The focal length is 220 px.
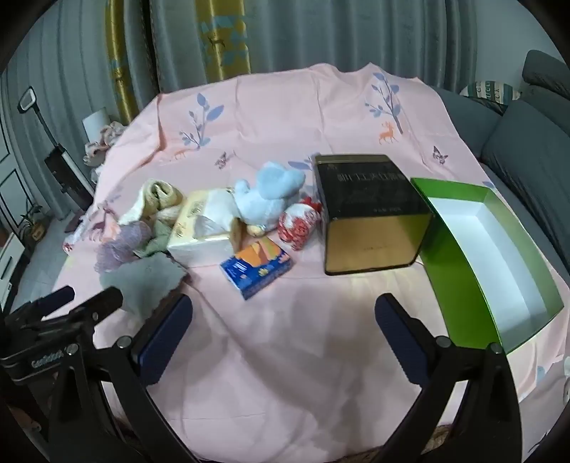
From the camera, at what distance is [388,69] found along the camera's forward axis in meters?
0.771

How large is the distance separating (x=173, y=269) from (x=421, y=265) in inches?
12.28

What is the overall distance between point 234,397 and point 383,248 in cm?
21.0

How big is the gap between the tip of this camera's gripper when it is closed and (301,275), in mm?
127

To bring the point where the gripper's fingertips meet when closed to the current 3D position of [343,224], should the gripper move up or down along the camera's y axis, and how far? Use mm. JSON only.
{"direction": "up", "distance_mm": 44}

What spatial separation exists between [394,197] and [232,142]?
495 mm

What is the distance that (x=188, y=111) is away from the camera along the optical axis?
0.553 meters

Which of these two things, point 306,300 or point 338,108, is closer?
point 306,300

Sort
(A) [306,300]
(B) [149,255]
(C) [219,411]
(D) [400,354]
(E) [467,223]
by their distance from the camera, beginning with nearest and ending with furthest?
1. (D) [400,354]
2. (C) [219,411]
3. (A) [306,300]
4. (B) [149,255]
5. (E) [467,223]

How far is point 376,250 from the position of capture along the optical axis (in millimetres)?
218

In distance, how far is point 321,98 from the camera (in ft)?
1.752

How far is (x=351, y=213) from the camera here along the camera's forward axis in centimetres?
19.3

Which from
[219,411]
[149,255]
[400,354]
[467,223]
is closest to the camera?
[400,354]

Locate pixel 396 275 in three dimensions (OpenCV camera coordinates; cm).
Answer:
(13.4, 5.1, 23.8)

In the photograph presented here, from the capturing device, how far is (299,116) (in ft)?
1.803

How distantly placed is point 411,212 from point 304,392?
0.644 feet

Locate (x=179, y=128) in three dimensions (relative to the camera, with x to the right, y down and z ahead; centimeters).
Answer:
(-33.6, -33.0, 57.6)

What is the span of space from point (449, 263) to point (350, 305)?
4.66 inches

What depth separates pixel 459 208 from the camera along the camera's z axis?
0.290 m

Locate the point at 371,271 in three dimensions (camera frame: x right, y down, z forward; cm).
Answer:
(10.1, 4.5, 24.3)

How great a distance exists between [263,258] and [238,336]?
0.091 metres

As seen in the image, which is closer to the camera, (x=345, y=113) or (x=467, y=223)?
(x=467, y=223)

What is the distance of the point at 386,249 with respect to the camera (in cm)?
21.7

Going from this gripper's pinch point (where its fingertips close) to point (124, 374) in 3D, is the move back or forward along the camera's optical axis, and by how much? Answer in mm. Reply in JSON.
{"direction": "back", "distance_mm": 86}

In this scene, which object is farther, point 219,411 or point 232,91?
point 232,91

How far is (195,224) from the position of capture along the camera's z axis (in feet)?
0.819

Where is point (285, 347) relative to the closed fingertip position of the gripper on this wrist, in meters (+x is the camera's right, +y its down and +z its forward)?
(-0.002, 0.075, 0.064)
